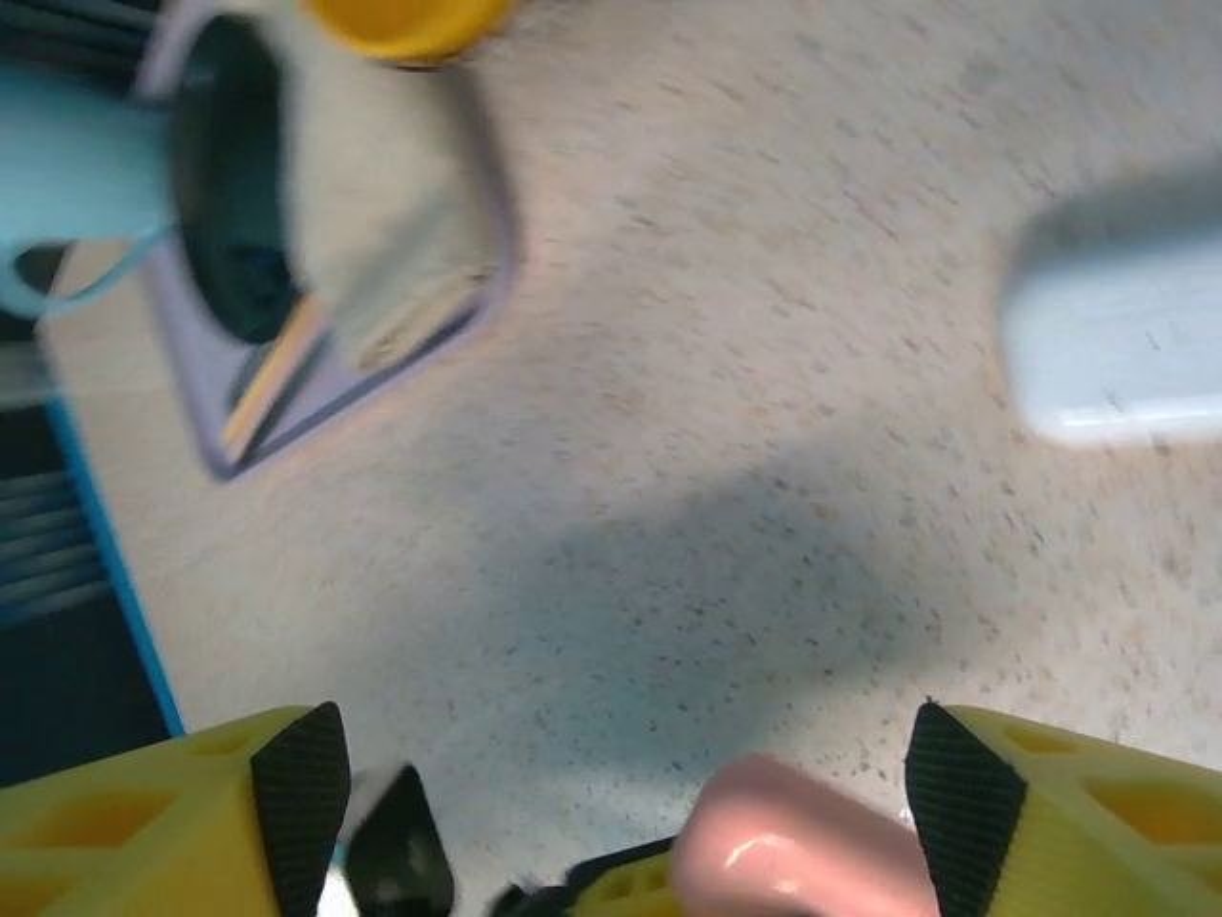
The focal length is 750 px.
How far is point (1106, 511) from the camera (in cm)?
18.1
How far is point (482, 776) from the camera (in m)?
0.37
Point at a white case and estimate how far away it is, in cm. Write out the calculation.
Location: (1117, 323)
Opposite edges: (1110, 249), (1117, 442)
Span in pixels = sqrt((1117 - 1110)^2 + (442 - 249)^2) = 193 px
Actual span ≈ 4.2 cm
Distance = focal length * actual span / span in pixels = 750 * 4.2 / 193 = 16.3 cm
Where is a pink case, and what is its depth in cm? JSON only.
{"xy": [800, 851], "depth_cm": 15.6}
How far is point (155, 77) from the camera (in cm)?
42.0
